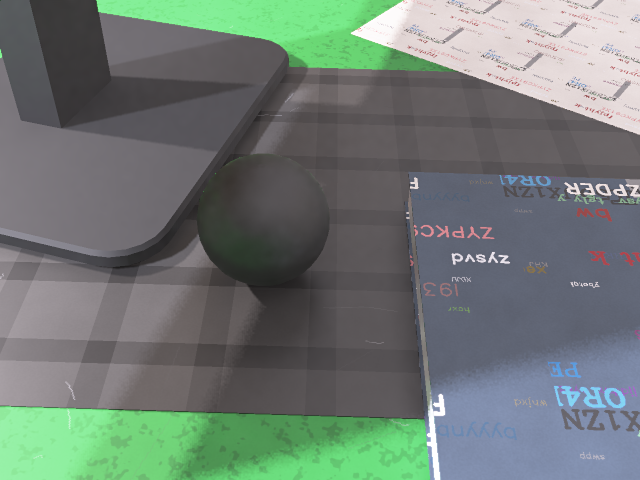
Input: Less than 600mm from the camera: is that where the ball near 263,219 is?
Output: yes
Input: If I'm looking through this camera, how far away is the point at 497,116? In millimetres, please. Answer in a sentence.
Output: The z-distance from the camera to the point at 497,116 is 436mm.
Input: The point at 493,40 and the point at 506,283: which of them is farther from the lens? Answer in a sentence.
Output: Of the point at 493,40 and the point at 506,283, the one sitting further away is the point at 493,40.
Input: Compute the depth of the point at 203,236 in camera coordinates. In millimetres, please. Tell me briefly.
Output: The point at 203,236 lies at roughly 302mm from the camera.
